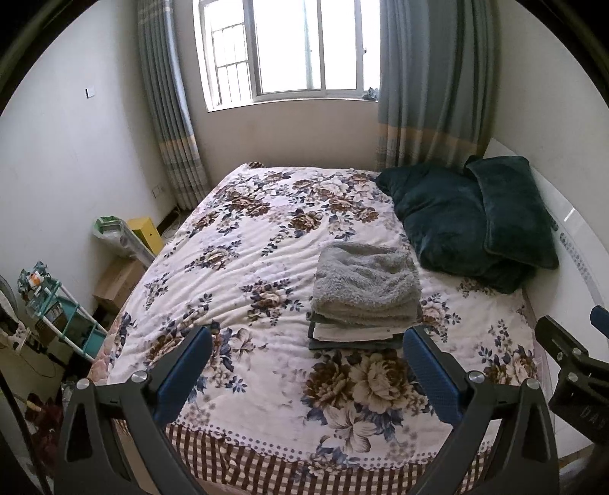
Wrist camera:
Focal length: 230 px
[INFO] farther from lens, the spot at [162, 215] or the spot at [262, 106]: spot at [162, 215]
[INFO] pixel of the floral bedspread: [247, 244]
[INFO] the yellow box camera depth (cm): 145.9
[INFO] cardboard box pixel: [118, 282]
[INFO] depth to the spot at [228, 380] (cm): 59.0
